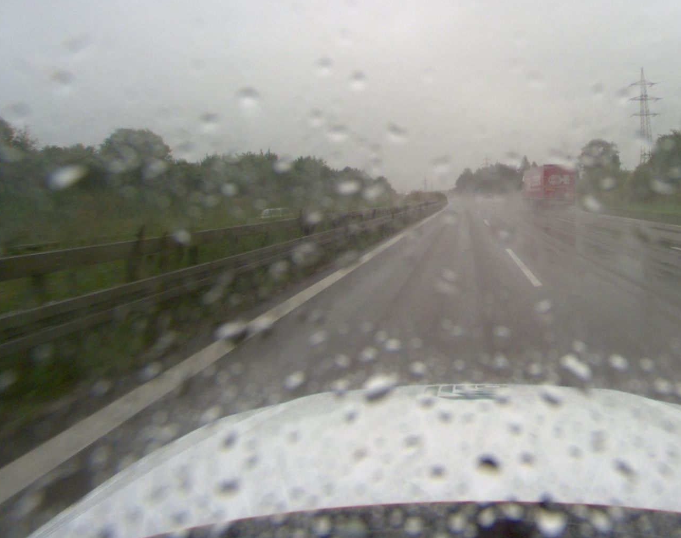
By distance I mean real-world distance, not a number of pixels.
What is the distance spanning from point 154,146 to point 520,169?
136 ft

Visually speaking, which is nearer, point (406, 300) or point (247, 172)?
point (406, 300)

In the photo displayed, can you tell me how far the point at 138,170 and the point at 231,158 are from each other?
25.7 metres

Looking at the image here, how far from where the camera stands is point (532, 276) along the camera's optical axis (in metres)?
9.13

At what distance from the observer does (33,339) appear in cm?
497

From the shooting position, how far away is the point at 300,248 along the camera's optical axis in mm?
11233

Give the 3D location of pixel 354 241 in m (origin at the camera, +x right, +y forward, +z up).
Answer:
(0.57, 16.67, 0.88)

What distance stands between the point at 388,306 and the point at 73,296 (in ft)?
11.7

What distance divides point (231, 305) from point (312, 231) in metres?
5.74

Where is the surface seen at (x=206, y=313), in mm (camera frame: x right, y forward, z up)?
(-1558, 7134, -496)

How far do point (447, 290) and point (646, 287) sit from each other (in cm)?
319

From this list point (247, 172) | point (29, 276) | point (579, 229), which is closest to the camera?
point (29, 276)

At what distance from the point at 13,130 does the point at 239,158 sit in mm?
38879

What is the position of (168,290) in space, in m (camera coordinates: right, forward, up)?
(-1.89, 6.72, -0.20)

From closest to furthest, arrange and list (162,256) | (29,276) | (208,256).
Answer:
(29,276)
(162,256)
(208,256)

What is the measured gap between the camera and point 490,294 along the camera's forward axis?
788 centimetres

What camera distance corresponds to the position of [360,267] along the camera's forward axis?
39.0ft

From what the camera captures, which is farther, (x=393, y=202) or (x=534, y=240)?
(x=534, y=240)

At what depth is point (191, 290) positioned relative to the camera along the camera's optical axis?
718cm

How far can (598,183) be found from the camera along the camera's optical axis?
3763cm

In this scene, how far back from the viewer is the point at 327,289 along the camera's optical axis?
354 inches

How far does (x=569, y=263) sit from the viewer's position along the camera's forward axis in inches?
1552

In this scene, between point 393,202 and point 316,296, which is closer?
point 316,296
